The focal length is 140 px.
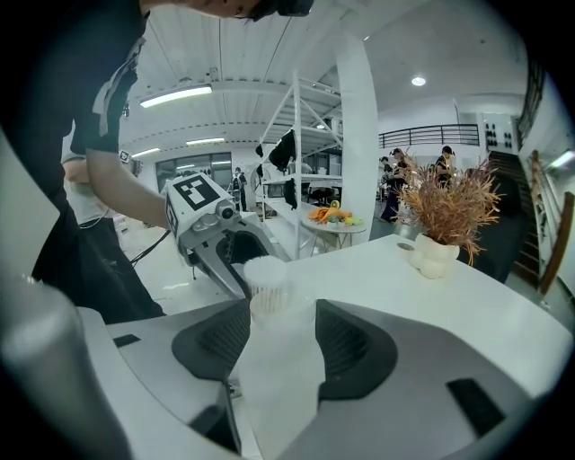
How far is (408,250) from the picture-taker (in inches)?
13.13

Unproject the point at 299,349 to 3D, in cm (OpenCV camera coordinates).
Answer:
(1.8, 14.5, 13.8)

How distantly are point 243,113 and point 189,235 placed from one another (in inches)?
155.74

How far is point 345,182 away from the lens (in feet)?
3.641

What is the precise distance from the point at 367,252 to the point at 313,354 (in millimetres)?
299

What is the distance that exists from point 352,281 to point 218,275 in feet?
0.773

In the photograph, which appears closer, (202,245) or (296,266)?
(202,245)

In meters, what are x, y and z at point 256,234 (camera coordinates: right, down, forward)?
(-0.046, 0.004, 0.214)

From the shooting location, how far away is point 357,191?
1.046 meters

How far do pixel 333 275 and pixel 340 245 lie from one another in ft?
3.697

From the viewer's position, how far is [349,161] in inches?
39.91

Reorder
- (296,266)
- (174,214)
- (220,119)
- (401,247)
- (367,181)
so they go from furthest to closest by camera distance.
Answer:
(220,119) > (367,181) > (401,247) > (296,266) > (174,214)

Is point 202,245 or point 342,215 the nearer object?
point 202,245

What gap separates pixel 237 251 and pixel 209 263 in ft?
0.237

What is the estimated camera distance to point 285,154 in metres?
1.148

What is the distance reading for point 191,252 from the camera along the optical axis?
156 mm

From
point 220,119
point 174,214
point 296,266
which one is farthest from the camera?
point 220,119

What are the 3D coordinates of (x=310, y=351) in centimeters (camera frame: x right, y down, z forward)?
(3.1, 14.6, 13.3)

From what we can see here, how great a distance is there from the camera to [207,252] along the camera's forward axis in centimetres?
15.8

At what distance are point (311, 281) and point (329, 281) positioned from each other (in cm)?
3.5

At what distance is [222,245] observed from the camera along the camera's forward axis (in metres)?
0.183

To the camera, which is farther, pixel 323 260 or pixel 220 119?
pixel 220 119

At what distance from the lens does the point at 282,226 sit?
2449mm
